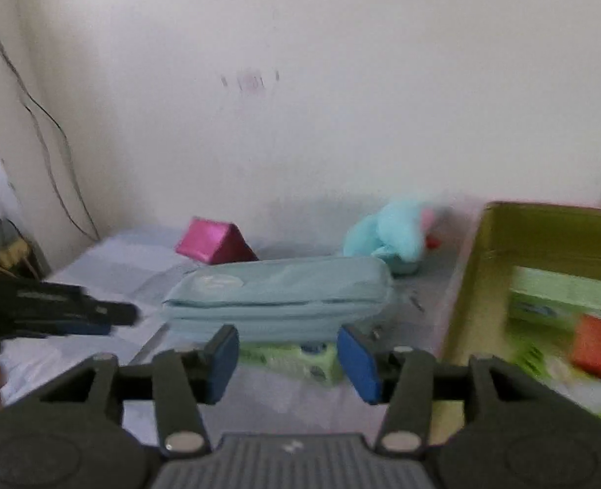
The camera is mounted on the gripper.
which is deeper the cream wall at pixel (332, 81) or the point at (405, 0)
cream wall at pixel (332, 81)
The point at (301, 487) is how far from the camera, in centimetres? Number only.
4.7
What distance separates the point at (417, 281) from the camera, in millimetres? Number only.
391
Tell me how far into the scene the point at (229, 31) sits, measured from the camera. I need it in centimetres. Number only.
40.0
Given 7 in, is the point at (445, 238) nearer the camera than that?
No
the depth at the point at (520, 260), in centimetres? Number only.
33.7
